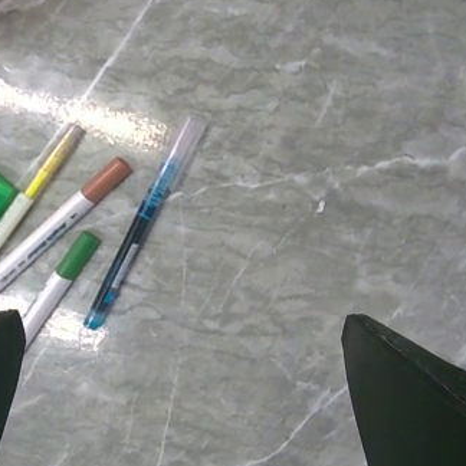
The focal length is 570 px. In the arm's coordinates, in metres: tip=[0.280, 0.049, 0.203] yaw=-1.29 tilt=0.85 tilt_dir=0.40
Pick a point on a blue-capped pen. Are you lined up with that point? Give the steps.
Blue-capped pen: pixel (190, 135)
Going straight down, the gripper lands at: (235, 274)
Offset right in the picture ≈ -0.026 m
Offset up in the picture ≈ 0.082 m
Picture right, in the arm's axes = (cos(yaw), sin(yaw)) = (cos(-1.29), sin(-1.29)) = (0.277, -0.961)
Picture up, in the arm's axes = (-sin(yaw), cos(yaw)) = (0.961, 0.277)
Move = offset right · picture right + offset up · picture up = -0.026 · (0.277, -0.961) + 0.082 · (0.961, 0.277) = (0.072, 0.048) m
Goal = tip + move = (0.280, 0.049) + (0.072, 0.048) = (0.352, 0.097) m
Distance to move = √(0.072² + 0.048²) = 0.087 m
Lined up (within 0.02 m)? 0.087 ≥ 0.02, so no
